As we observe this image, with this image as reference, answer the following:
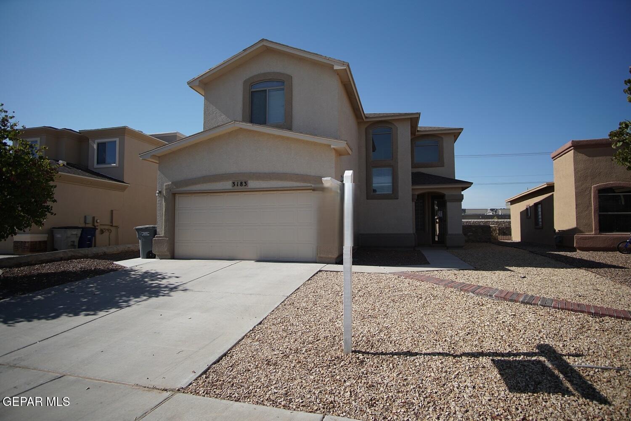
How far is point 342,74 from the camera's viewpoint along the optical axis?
1200 cm

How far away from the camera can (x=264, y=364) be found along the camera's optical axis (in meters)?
3.86

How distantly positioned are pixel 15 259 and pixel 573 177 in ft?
66.4

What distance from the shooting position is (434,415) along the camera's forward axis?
9.48 feet

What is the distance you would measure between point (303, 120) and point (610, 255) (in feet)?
39.7

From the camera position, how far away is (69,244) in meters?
14.3

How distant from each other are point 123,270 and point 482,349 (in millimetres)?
9084

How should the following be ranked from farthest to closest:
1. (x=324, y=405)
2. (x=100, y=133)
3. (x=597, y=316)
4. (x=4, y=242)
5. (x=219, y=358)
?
(x=100, y=133), (x=4, y=242), (x=597, y=316), (x=219, y=358), (x=324, y=405)

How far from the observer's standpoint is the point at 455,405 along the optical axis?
3.00 meters

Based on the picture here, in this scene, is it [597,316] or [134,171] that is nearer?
[597,316]

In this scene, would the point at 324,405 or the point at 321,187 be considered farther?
the point at 321,187

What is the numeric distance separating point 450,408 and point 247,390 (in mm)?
1880

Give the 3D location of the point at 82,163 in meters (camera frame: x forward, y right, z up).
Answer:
(18.31, -12.46, 2.51)

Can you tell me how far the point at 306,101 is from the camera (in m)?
12.2

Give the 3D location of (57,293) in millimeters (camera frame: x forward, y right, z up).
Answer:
(7094, -5349, -1710)

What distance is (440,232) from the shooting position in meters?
19.0

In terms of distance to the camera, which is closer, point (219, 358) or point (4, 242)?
point (219, 358)

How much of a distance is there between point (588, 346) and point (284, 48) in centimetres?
1195

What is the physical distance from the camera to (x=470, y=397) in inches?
123

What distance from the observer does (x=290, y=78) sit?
12.5 metres

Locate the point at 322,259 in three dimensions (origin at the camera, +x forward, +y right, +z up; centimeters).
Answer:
(999, 19, -142)

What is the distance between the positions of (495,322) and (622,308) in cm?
249

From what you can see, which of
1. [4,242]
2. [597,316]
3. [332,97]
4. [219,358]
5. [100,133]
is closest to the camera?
[219,358]
